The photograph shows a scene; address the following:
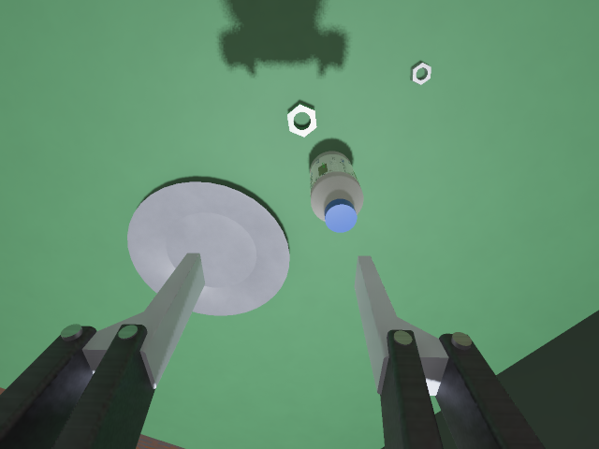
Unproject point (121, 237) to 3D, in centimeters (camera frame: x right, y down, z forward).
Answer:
(-26.7, 1.9, 46.1)

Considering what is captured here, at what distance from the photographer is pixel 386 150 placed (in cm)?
39.1

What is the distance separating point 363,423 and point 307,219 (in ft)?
1.746

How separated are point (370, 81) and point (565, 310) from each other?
0.504 metres

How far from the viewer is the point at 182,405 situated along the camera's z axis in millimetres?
667

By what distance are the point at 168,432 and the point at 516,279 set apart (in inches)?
31.50

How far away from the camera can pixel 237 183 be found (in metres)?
0.416

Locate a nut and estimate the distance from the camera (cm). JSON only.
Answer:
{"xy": [297, 128], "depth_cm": 36.3}

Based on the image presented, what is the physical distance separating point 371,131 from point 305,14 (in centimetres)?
14.5

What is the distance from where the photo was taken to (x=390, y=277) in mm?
489

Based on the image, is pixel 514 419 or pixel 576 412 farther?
pixel 576 412

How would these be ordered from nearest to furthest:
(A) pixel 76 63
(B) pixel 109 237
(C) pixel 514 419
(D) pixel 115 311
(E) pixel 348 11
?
(C) pixel 514 419
(E) pixel 348 11
(A) pixel 76 63
(B) pixel 109 237
(D) pixel 115 311

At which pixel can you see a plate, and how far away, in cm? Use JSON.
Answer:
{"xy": [222, 239], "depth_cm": 45.5}

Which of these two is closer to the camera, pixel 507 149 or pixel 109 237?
pixel 507 149

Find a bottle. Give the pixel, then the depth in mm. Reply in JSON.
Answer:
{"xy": [335, 191], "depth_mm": 302}

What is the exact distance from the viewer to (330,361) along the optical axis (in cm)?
58.9

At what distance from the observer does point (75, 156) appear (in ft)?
1.318

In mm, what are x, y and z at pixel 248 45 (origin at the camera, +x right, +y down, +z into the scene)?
(-56, -197, 337)

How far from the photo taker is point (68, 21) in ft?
1.082

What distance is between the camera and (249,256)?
46.9 centimetres
